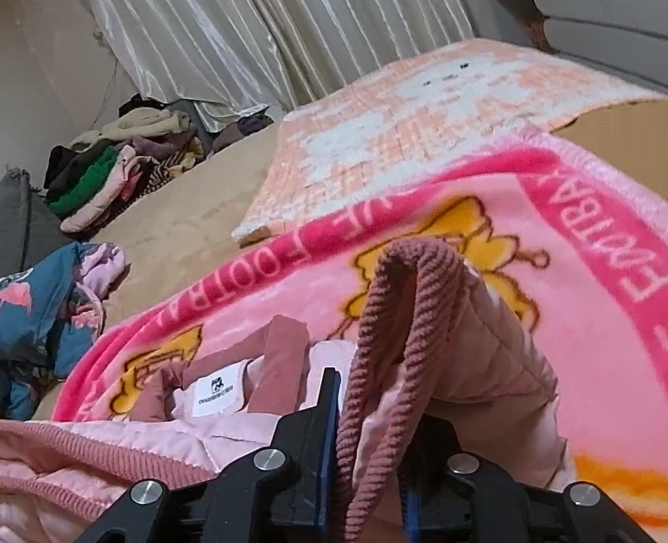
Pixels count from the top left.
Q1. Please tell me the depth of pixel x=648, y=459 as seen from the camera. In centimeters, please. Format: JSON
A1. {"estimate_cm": 16.8}

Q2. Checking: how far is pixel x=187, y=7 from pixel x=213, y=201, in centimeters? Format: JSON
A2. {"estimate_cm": 186.4}

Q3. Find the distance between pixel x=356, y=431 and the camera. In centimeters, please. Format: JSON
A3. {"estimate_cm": 8.0}

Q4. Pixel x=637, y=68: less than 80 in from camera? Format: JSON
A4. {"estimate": true}

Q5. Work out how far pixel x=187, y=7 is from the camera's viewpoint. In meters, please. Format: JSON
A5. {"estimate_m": 2.007}

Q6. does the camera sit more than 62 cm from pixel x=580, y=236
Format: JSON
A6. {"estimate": false}

